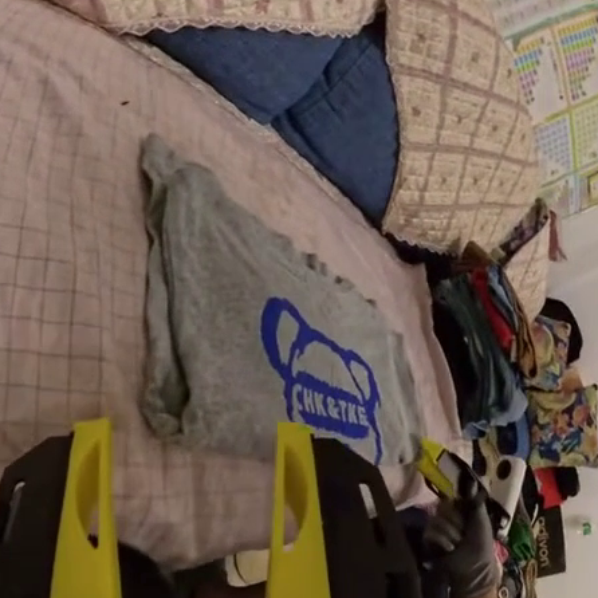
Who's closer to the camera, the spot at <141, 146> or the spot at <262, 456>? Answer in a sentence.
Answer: That would be the spot at <262, 456>.
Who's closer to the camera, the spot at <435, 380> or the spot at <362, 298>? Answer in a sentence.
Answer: That would be the spot at <362, 298>.
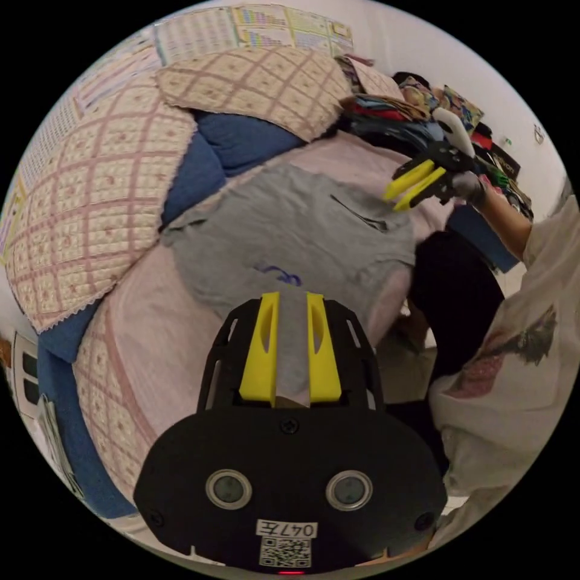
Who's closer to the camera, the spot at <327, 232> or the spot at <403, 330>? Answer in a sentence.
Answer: That would be the spot at <327, 232>.
